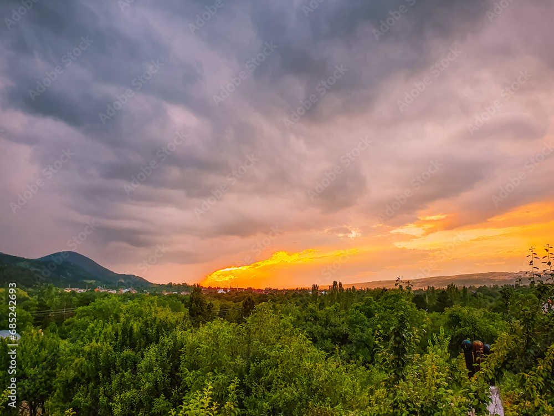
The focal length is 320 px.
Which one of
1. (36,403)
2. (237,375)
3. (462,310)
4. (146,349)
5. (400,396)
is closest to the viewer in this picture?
(400,396)

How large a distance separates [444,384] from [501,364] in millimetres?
1883

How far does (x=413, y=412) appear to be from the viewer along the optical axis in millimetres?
5594

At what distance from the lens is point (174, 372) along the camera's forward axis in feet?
44.9

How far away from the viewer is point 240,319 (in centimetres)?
6081

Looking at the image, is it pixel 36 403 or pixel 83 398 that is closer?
pixel 83 398

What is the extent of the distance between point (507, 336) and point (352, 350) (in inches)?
1150

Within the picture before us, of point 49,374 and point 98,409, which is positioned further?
point 49,374

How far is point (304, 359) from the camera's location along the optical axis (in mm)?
11844

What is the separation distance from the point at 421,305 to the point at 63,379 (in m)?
67.9

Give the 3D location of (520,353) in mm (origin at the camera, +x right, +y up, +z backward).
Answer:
(4740, -2820, -6312)

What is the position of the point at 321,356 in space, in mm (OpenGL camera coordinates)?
(1947, -6551, -14336)

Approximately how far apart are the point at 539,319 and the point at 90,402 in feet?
52.7

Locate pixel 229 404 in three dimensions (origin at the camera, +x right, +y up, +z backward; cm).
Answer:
(-128, -530, -875)

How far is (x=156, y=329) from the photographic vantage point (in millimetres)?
15898

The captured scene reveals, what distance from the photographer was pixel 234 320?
193 feet

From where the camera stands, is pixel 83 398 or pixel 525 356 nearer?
pixel 525 356

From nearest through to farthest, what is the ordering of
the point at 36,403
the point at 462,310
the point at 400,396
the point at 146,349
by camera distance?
the point at 400,396
the point at 146,349
the point at 36,403
the point at 462,310

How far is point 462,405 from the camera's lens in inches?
213

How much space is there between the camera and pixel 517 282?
806 cm

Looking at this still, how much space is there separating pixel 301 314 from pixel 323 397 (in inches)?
1352

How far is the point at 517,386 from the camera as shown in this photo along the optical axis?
20.1 feet

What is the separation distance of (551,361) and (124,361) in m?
15.1
